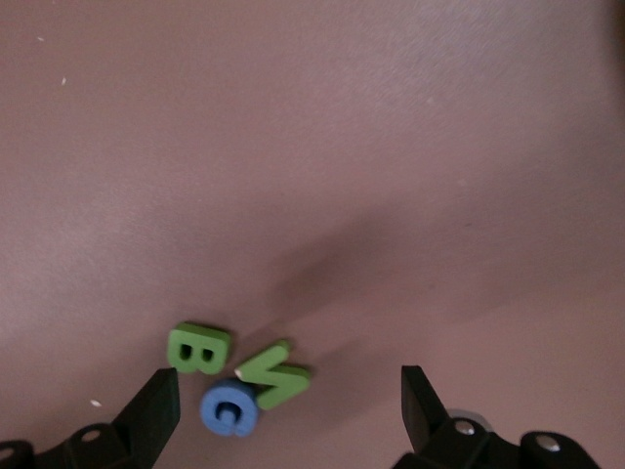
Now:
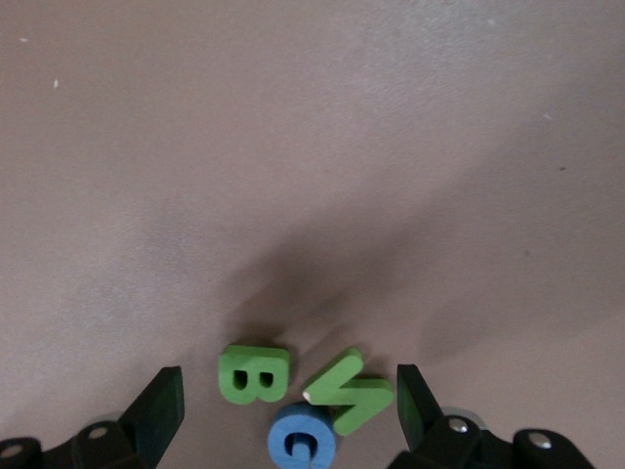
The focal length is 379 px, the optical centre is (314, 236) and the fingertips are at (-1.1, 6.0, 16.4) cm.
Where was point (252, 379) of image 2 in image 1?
[196, 354]
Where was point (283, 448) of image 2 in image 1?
[213, 413]
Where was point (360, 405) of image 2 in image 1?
[281, 387]
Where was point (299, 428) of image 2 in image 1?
[229, 398]
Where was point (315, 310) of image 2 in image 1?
[257, 304]
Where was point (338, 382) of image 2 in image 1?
[265, 366]
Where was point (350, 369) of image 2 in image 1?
[277, 357]
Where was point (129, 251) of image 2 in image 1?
[107, 232]
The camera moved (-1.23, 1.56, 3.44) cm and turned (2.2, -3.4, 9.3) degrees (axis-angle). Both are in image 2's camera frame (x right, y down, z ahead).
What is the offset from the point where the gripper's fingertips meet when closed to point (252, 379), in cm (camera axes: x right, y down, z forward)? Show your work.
In image 1: (196, 354)
Lens distortion: small
Corrected for the turn = (196, 354) rotated by (-2.2, 3.4, -9.3) degrees = (240, 384)
Disparity in x = 240 - 252 = -12 px
Pixels from centre = 240 - 314 = -74 px
Depth = (focal length · move right - pixels from centre · move ahead) / disparity = (379 · (-1.23) - (-74) · 3.44) / (-12) = (-466.17 - (-254.56)) / (-12) = -211.61 / (-12) = 17.6 cm
Right of the camera = (x - centre x) · depth / focal length = (252 - 314) · 17.6 / 379 = -2.9 cm
Down from the camera = (y - centre y) · depth / focal length = (379 - 236) · 17.6 / 379 = 6.6 cm
Offset = (right, down, depth) - fingertips = (-2.9, 6.6, 17.6) - (-1.1, 6.0, 16.4) = (-1.8, 0.6, 1.2) cm
Between the fingers? maybe
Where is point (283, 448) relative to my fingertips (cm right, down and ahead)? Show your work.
In image 1: (213, 413)
Lens distortion: small
Corrected for the turn = (213, 413) rotated by (-2.2, 3.4, -9.3) degrees = (266, 441)
Disparity in x = 266 - 283 = -17 px
Pixels from centre = 266 - 314 = -48 px
Depth = (focal length · move right - pixels from centre · move ahead) / disparity = (379 · (-1.23) - (-48) · 3.44) / (-17) = (-466.17 - (-165.12)) / (-17) = -301.05 / (-17) = 17.7 cm
Right of the camera = (x - centre x) · depth / focal length = (283 - 314) · 17.7 / 379 = -1.4 cm
Down from the camera = (y - centre y) · depth / focal length = (448 - 236) · 17.7 / 379 = 9.9 cm
Offset = (right, down, depth) - fingertips = (-1.4, 9.9, 17.7) - (-1.1, 6.0, 16.4) = (-0.3, 3.9, 1.3) cm
Between the fingers? no
